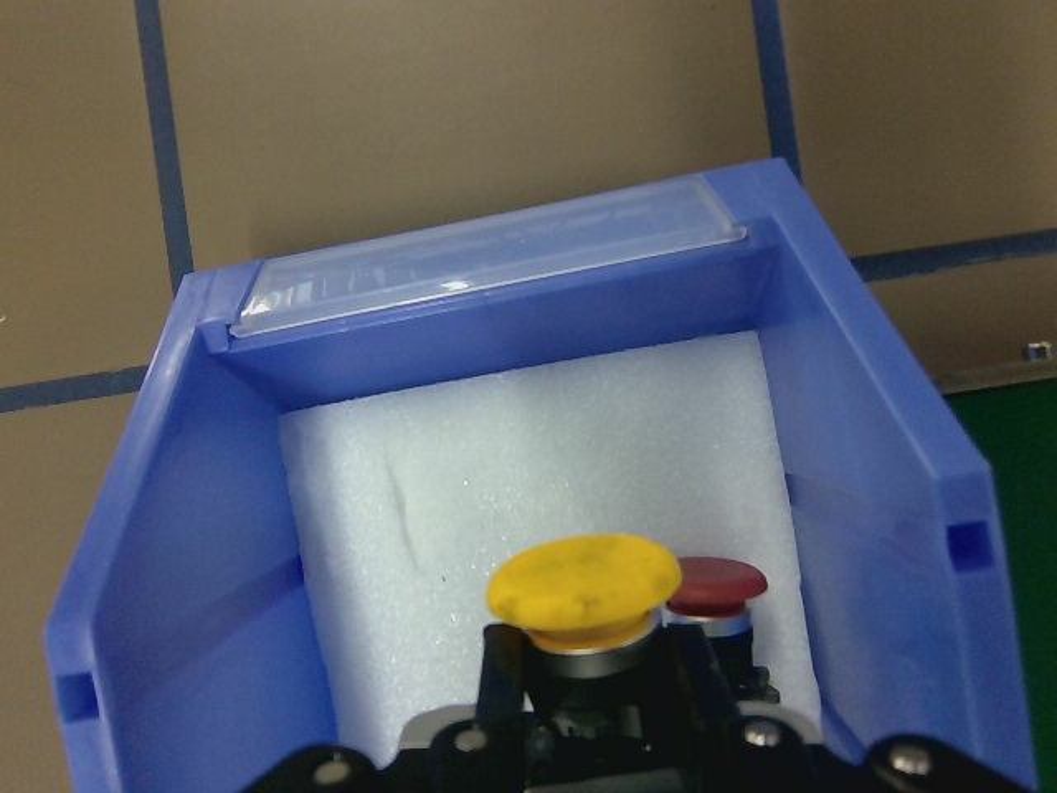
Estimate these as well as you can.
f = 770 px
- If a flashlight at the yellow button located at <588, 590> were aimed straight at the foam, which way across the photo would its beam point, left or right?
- left
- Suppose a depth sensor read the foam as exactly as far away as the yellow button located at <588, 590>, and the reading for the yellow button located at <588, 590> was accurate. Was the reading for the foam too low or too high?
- too low
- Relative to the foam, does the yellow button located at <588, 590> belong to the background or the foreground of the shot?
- the foreground
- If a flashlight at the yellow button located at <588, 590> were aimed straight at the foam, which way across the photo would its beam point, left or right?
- left
